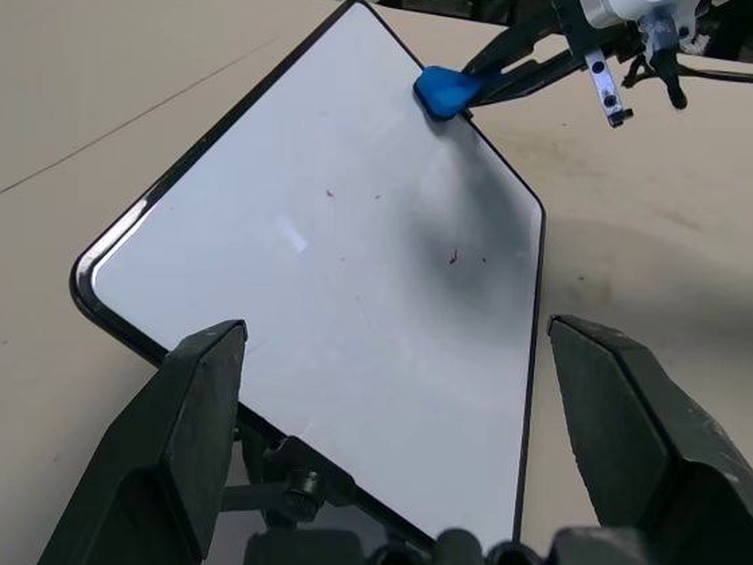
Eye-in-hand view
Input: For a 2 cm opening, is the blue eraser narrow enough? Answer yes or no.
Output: no
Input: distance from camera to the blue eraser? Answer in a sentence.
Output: It's 31.9 cm away.
